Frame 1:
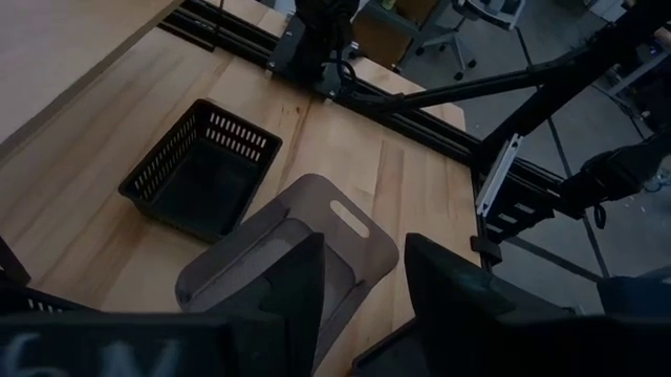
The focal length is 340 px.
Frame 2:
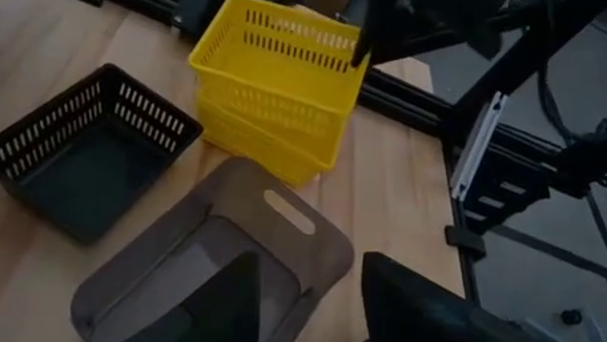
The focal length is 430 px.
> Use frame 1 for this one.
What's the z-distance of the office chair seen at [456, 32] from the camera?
Maybe 2.93 metres.
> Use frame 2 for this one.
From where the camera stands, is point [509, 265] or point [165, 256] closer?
point [165, 256]
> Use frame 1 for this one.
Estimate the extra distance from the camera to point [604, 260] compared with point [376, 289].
1.67 metres behind.
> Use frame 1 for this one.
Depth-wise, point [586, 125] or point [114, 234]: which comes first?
Point [114, 234] is nearer.
